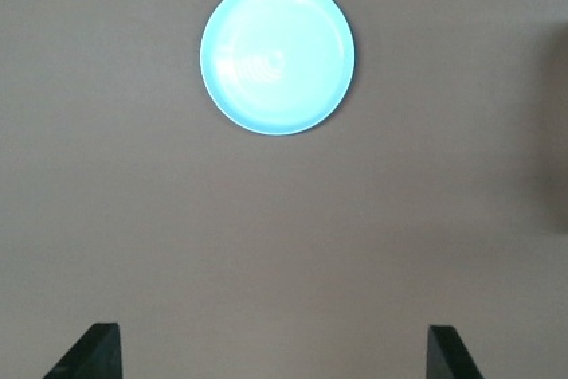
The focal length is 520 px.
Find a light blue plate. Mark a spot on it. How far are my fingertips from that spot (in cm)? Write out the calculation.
Where the fingertips would meet: at (273, 354), depth ≈ 16.4 cm
Light blue plate: at (277, 45), depth ≈ 63.0 cm
Forward = object depth - fingertip depth = 63.0 - 16.4 = 46.6 cm
Right of the fingertips ≈ -2.5 cm
Down from the fingertips ≈ -19.8 cm
Total distance = sqrt(forward^2 + right^2 + down^2) = sqrt(46.6^2 + (-2.5)^2 + (-19.8)^2) = 50.7 cm
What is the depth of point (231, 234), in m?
0.665
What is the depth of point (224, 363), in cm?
68.2
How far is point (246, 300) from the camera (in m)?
0.672
